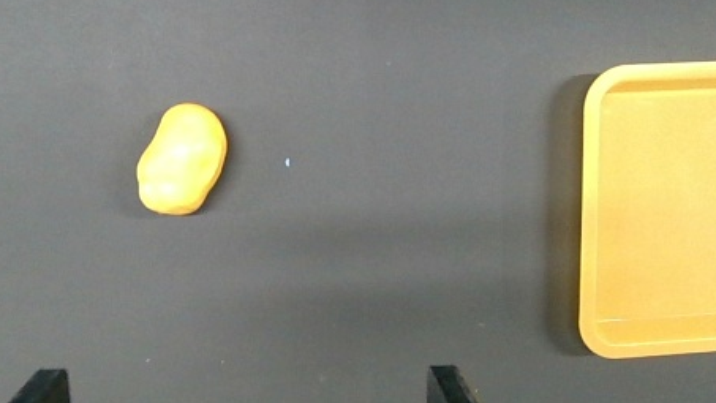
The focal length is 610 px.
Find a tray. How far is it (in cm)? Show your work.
Location: (686, 141)
Endpoints: (685, 64), (685, 353)
Size in pixels = 353 − 64 = 289 px
Physical size ≈ 26.3 cm
Distance = focal length × physical size / size in pixels = 610 × 26.3 / 289 = 55.5 cm
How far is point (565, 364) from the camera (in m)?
0.579
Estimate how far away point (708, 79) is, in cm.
54.1
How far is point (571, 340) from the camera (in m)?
0.577
